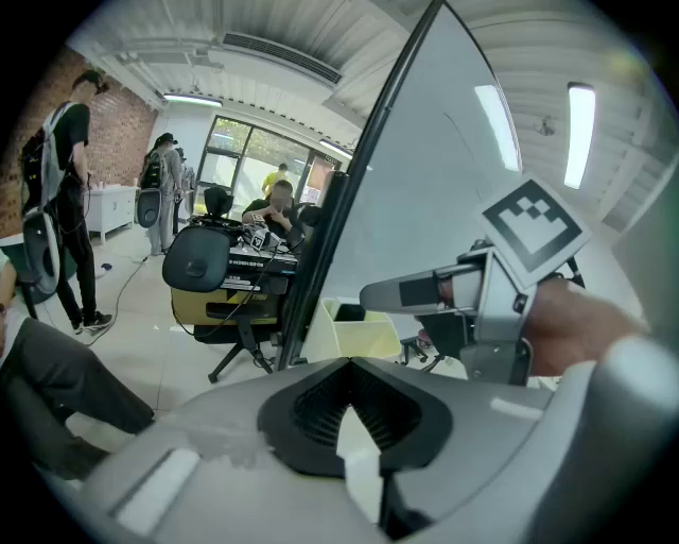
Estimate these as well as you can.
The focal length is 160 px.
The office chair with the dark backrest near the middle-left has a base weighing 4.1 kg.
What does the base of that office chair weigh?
The chair's base weighs 4.1 kg.
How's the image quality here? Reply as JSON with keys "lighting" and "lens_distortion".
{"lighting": "bright", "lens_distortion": "strong fisheye"}
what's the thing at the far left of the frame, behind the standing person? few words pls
a brick wall
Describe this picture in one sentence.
A fisheye view from a gripper shows a bright room with a brick wall, several people standing or sitting, office chairs, a large white panel, and a hand beside a device carrying a black-and-white square marker.
Check whether the distance from the camera to the point at (348, 312) exceeds 13 centimeters. Answer yes or no.
Yes
